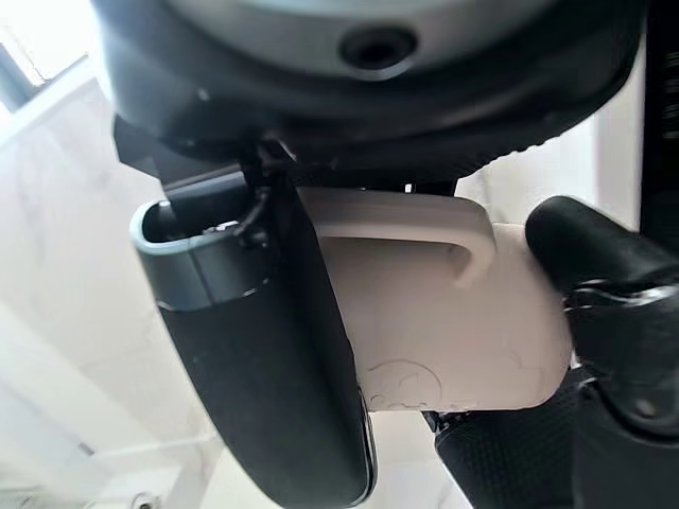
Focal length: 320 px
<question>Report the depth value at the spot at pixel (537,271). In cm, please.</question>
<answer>roughly 9.7 cm</answer>
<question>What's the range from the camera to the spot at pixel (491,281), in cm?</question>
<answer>roughly 9.3 cm</answer>
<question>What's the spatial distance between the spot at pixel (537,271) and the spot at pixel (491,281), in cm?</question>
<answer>roughly 1.6 cm</answer>
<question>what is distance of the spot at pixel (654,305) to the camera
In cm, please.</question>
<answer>roughly 6.5 cm</answer>
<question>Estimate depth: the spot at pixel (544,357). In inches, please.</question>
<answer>roughly 3.8 in</answer>
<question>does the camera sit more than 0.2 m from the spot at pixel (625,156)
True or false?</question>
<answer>true</answer>
